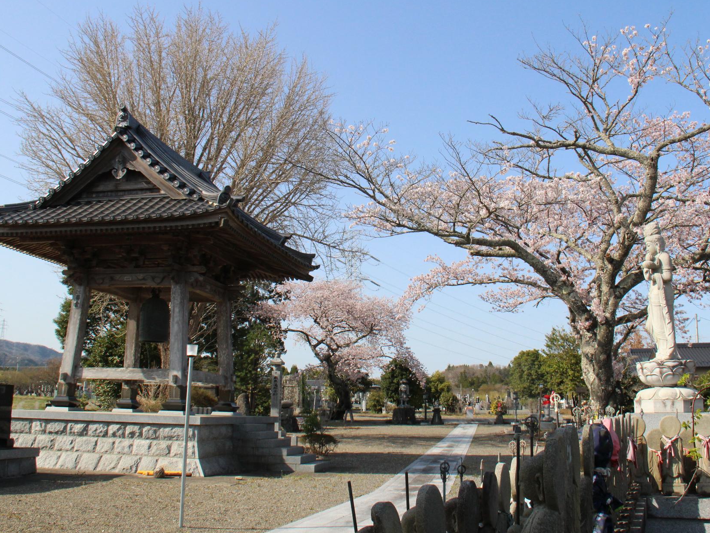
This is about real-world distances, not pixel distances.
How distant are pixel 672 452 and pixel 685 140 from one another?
11163 millimetres

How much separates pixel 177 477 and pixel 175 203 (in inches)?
198

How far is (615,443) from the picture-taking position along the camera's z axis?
5347 mm

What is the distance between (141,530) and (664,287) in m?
8.31

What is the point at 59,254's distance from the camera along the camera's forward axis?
1305cm

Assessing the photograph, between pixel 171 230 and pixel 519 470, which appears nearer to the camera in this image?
pixel 519 470

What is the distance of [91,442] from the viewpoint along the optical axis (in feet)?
36.9

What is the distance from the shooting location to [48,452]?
11359mm

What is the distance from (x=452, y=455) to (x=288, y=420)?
30.7ft

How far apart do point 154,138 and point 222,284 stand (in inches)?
148

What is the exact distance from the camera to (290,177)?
20522 millimetres

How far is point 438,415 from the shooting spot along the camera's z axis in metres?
32.4

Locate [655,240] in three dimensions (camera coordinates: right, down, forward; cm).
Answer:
(490, -43, 950)

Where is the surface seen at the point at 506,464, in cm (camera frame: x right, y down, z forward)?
(101, 132, 391)

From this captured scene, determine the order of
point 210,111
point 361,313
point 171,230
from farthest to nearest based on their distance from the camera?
1. point 361,313
2. point 210,111
3. point 171,230

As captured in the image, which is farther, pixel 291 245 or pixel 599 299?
pixel 291 245

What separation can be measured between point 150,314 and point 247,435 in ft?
10.5

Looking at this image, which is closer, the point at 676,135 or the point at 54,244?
the point at 54,244

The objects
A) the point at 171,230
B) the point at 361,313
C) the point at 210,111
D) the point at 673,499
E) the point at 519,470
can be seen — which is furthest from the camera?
the point at 361,313

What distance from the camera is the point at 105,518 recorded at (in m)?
7.00

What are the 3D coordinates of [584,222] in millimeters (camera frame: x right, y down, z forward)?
(7547, -1436, 19175)

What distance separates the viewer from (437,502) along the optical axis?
272 cm

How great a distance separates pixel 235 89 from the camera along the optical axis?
66.0 feet
